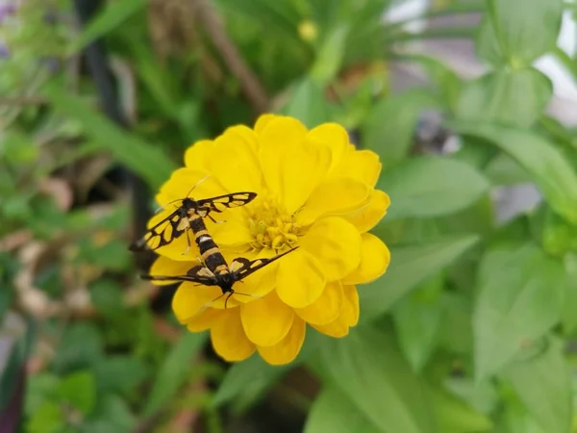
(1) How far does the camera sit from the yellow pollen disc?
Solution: approx. 22.8 centimetres
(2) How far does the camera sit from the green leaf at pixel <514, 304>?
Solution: approx. 26.6 centimetres
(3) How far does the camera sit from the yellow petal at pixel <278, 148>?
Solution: approx. 22.1 centimetres
